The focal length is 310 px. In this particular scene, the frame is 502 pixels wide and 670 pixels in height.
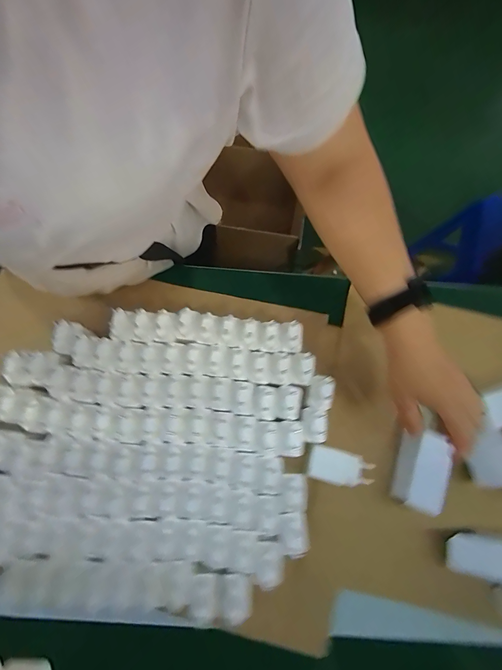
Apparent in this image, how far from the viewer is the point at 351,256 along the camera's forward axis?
0.323 metres

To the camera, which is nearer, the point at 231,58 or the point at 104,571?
the point at 231,58

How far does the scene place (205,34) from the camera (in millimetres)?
146

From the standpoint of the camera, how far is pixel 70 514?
324 mm

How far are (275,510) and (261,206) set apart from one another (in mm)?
1097

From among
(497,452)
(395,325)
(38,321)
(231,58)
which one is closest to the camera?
(231,58)

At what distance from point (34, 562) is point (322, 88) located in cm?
49.4

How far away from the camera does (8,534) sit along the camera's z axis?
31.2cm

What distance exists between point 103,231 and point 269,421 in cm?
26.6

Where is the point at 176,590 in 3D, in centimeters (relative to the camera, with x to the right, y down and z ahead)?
(-7.5, 25.6, 30.9)

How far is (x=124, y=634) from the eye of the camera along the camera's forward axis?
0.538 m

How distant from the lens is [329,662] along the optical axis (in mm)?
614

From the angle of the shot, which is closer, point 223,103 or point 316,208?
point 223,103

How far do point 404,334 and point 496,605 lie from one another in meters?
0.351

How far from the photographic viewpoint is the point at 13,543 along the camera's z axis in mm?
310

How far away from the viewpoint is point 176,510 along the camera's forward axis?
1.073ft

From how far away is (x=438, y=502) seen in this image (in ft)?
1.172

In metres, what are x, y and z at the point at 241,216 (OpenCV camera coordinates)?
(-0.036, -0.473, 1.232)

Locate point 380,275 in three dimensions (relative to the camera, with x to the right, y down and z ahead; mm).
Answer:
(130, -60, 309)

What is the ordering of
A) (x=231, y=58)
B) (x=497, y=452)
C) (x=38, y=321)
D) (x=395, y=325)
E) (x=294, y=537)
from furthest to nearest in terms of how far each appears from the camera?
(x=38, y=321), (x=497, y=452), (x=294, y=537), (x=395, y=325), (x=231, y=58)

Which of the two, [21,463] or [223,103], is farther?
[21,463]

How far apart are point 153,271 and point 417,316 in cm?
32.8

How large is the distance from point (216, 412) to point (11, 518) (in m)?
0.232
